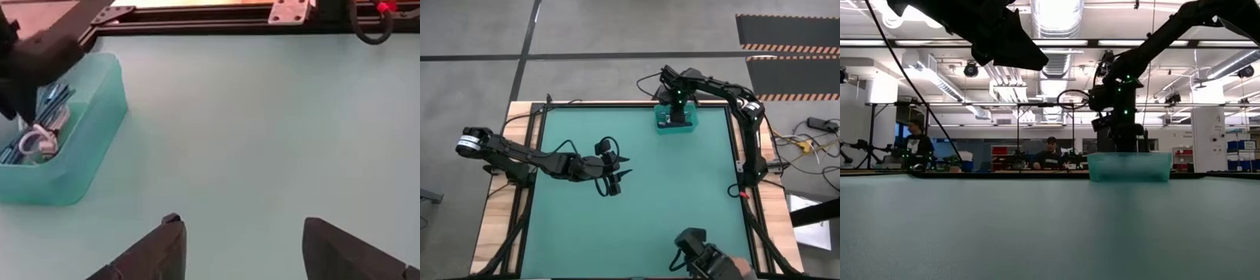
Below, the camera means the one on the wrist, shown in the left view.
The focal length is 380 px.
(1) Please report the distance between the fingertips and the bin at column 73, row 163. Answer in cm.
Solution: 29.1 centimetres, roughly.
